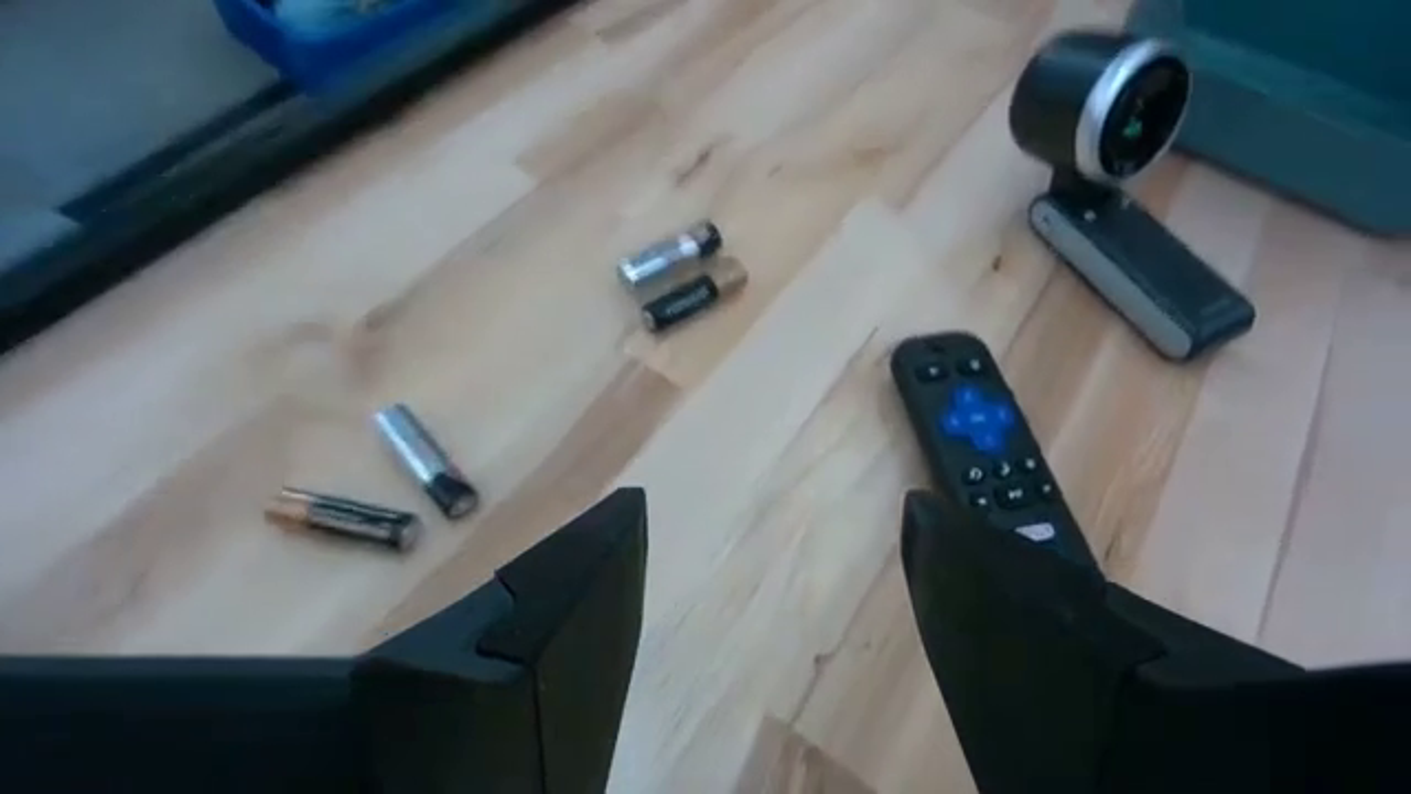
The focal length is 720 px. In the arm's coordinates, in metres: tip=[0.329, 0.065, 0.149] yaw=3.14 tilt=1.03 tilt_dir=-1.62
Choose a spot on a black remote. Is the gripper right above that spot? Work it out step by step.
Black remote: pixel (993, 475)
Where the gripper would land: (717, 751)
Offset right in the image ~ 0.097 m
Offset up in the image ~ 0.085 m
Image right, in the arm's axes = (cos(yaw), sin(yaw)) = (cos(3.14), sin(3.14)) = (-1.000, 0.002)
Image up, in the arm's axes = (-sin(yaw), cos(yaw)) = (-0.002, -1.000)
Move = offset right * image right + offset up * image up = 0.097 * (-1.000, 0.002) + 0.085 * (-0.002, -1.000) = (-0.097, -0.085) m
Goal = tip + move = (0.329, 0.065) + (-0.097, -0.085) = (0.232, -0.020) m
Length of the move = sqrt((-0.097)**2 + (-0.085)**2) = 0.129 m
Lined up (within 0.02 m)? 0.129 >= 0.02, so no
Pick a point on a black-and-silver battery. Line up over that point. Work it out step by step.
Black-and-silver battery: pixel (408, 440)
Where the gripper would land: (717, 751)
Offset right in the image ~ -0.113 m
Offset up in the image ~ 0.099 m
Image right, in the arm's axes = (cos(yaw), sin(yaw)) = (cos(3.14), sin(3.14)) = (-1.000, 0.002)
Image up, in the arm's axes = (-sin(yaw), cos(yaw)) = (-0.002, -1.000)
Move = offset right * image right + offset up * image up = -0.113 * (-1.000, 0.002) + 0.099 * (-0.002, -1.000) = (0.113, -0.099) m
Goal = tip + move = (0.329, 0.065) + (0.113, -0.099) = (0.442, -0.034) m
Length of the move = sqrt(0.113**2 + (-0.099)**2) = 0.150 m
Lined up already (within 0.02 m)? 0.150 >= 0.02, so no
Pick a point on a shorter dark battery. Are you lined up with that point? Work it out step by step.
Shorter dark battery: pixel (325, 514)
Where the gripper would land: (717, 751)
Offset right in the image ~ -0.134 m
Offset up in the image ~ 0.068 m
Image right, in the arm's axes = (cos(yaw), sin(yaw)) = (cos(3.14), sin(3.14)) = (-1.000, 0.002)
Image up, in the arm's axes = (-sin(yaw), cos(yaw)) = (-0.002, -1.000)
Move = offset right * image right + offset up * image up = -0.134 * (-1.000, 0.002) + 0.068 * (-0.002, -1.000) = (0.134, -0.068) m
Goal = tip + move = (0.329, 0.065) + (0.134, -0.068) = (0.463, -0.003) m
Length of the move = sqrt(0.134**2 + (-0.068)**2) = 0.150 m
Lined up (within 0.02 m)? 0.150 >= 0.02, so no
